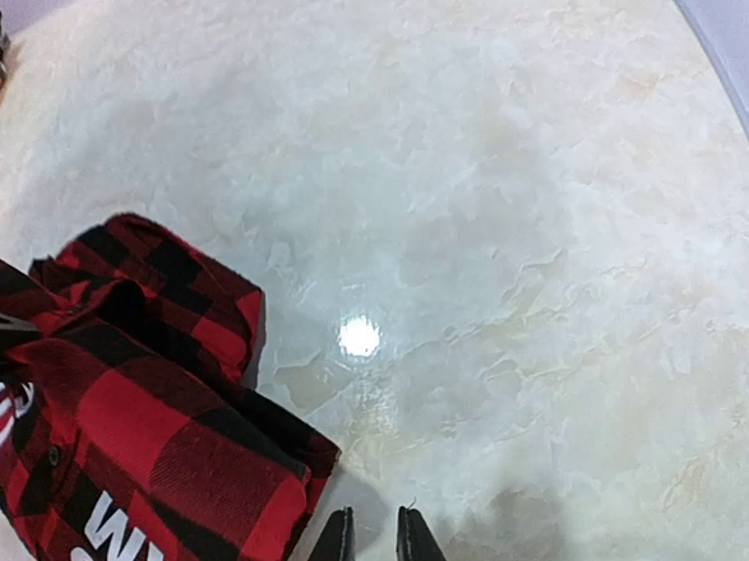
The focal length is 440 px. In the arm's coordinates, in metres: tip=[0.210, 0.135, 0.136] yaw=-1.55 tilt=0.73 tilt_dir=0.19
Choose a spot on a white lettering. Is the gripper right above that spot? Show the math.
White lettering: pixel (119, 557)
Going straight down, the gripper lands at: (410, 473)
Error right in the image ≈ -0.148 m
Error up in the image ≈ -0.051 m
Image right, in the arm's axes = (cos(yaw), sin(yaw)) = (cos(-1.55), sin(-1.55)) = (0.021, -1.000)
Image up, in the arm's axes = (-sin(yaw), cos(yaw)) = (1.000, 0.021)
Move = error right × image right + error up × image up = -0.148 × (0.021, -1.000) + (-0.051) × (1.000, 0.021) = (-0.054, 0.147) m
Goal = tip + move = (0.210, 0.135) + (-0.054, 0.147) = (0.156, 0.282) m
Length of the move = √((-0.054)² + 0.147²) = 0.157 m
Lined up (within 0.02 m)? 0.157 ≥ 0.02, so no
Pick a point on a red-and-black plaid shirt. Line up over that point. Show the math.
Red-and-black plaid shirt: pixel (161, 485)
Going straight down, the gripper lands at: (410, 473)
Error right in the image ≈ -0.075 m
Error up in the image ≈ 0.004 m
Image right, in the arm's axes = (cos(yaw), sin(yaw)) = (cos(-1.55), sin(-1.55)) = (0.021, -1.000)
Image up, in the arm's axes = (-sin(yaw), cos(yaw)) = (1.000, 0.021)
Move = error right × image right + error up × image up = -0.075 × (0.021, -1.000) + 0.004 × (1.000, 0.021) = (0.002, 0.075) m
Goal = tip + move = (0.210, 0.135) + (0.002, 0.075) = (0.212, 0.210) m
Length of the move = √(0.002² + 0.075²) = 0.075 m
Lined up before the move (within 0.02 m)? 0.075 ≥ 0.02, so no
